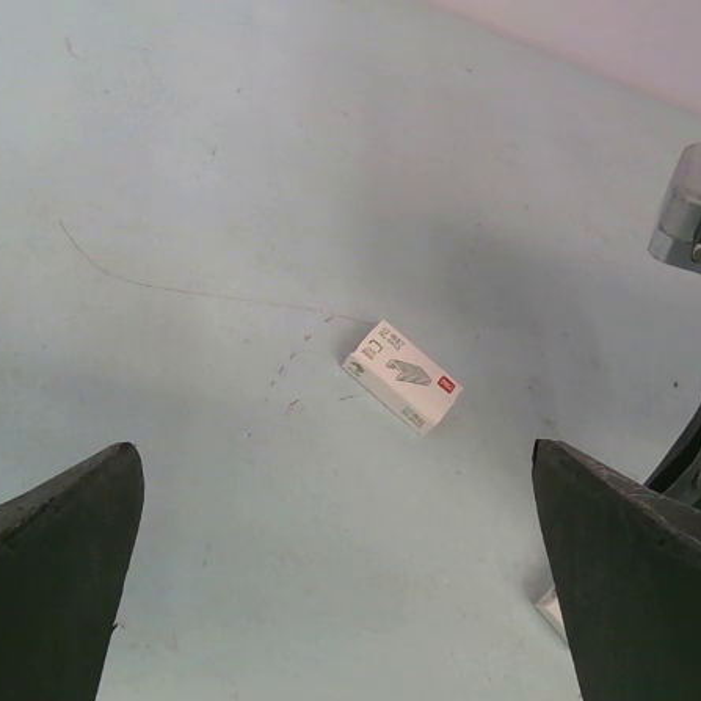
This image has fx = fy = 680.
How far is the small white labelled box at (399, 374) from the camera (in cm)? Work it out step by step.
Physical size: about 5.4 cm
Endpoints: (362, 342), (444, 414)
Apparent size = sqrt((444 - 362)^2 + (414 - 342)^2) = 109 px
Distance = focal length * physical size / apparent size = 680 * 5.4 / 109 = 33.7 cm
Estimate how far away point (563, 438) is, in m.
0.376
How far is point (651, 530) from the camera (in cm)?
9.4
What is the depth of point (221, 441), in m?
0.294
